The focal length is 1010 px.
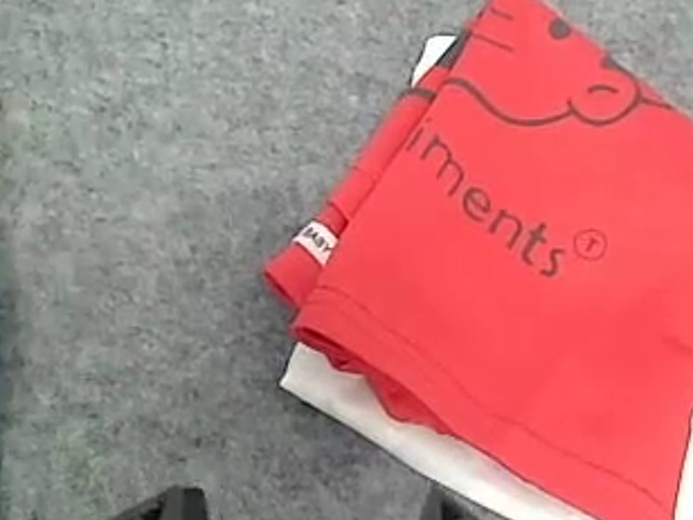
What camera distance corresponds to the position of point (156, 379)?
1.069 ft

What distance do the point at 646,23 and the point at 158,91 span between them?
230 millimetres

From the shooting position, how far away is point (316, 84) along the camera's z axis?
0.398 metres

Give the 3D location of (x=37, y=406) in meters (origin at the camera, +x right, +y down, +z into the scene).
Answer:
(-0.097, 0.045, 0.309)

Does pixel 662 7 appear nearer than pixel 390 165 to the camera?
No

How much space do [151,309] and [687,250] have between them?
19.3 cm

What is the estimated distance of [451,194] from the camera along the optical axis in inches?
14.07

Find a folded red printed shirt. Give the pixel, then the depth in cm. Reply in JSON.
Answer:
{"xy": [550, 264], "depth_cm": 36.5}

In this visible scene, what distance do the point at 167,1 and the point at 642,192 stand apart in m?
0.190

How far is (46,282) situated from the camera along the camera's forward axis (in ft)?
1.072

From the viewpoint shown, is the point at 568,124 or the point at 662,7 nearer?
the point at 568,124

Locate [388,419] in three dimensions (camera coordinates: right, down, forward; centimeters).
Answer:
(1.4, 5.3, 33.6)

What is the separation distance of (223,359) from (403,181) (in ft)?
0.282

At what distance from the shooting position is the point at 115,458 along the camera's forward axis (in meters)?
0.311

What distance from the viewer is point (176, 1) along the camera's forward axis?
1.286 feet

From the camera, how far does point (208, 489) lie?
317mm

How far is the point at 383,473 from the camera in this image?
1.117 feet

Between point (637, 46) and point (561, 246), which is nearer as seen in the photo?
point (561, 246)
